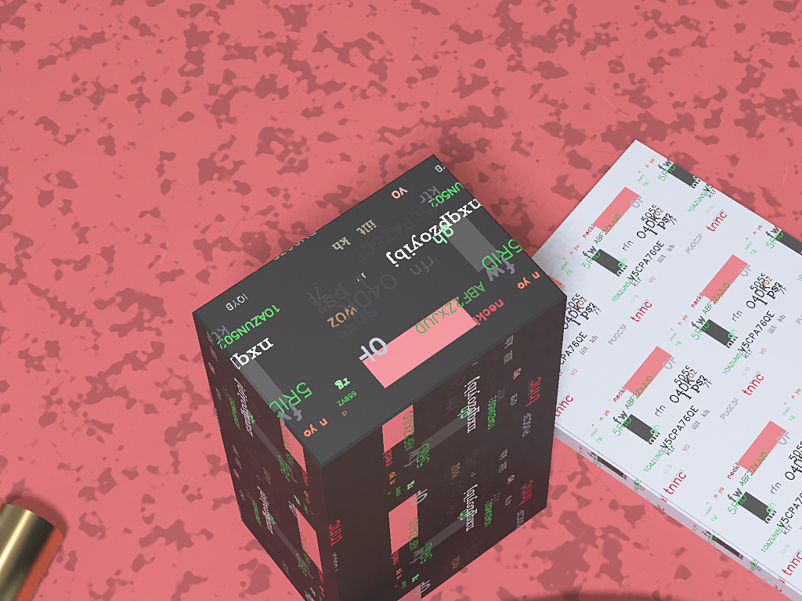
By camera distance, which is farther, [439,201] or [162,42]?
[162,42]

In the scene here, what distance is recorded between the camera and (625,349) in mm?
760

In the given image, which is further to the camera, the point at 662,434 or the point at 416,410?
the point at 662,434

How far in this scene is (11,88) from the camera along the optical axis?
838mm

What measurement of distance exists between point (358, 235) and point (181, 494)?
0.580ft

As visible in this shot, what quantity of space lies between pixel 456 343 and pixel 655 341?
187mm

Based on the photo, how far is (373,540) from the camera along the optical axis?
0.645 meters

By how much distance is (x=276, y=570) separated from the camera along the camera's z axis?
2.393 feet

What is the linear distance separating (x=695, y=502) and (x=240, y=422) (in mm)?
187

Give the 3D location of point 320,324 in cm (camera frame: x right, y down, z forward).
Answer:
(-2.4, 0.7, 59.6)

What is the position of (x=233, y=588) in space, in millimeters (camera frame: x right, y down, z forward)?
(-61, 105, 726)

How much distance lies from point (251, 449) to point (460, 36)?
0.267 meters

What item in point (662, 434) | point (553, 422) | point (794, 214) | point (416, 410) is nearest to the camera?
point (416, 410)

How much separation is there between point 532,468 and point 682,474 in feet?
0.226

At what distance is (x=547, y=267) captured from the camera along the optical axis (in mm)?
778

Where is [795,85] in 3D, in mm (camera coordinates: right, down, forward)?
(164, -89, 829)

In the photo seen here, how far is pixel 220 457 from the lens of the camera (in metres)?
0.752

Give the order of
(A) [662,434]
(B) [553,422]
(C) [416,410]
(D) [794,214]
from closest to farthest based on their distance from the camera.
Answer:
(C) [416,410] → (B) [553,422] → (A) [662,434] → (D) [794,214]

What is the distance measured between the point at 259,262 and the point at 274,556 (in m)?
0.129

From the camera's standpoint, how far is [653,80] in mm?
832

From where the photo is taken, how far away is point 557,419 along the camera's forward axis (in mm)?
746

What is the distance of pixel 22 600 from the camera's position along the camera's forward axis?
2.323 feet

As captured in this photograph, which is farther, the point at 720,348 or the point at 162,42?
the point at 162,42
